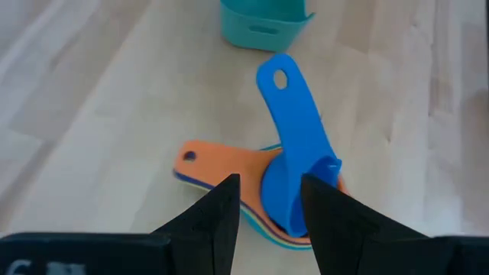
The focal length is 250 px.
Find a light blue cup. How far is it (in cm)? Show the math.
Position in the image: (262, 23)
Endpoints: (221, 25), (303, 25)
Apparent span = 303 - 221 = 82 px
Physical span ≈ 8.8 cm
Distance = focal length × physical span / apparent span = 250 × 8.8 / 82 = 26.8 cm
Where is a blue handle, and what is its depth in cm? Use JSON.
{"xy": [308, 156], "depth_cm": 15.3}
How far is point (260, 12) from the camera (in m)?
0.321
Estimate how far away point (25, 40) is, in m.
0.258
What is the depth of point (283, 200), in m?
0.167
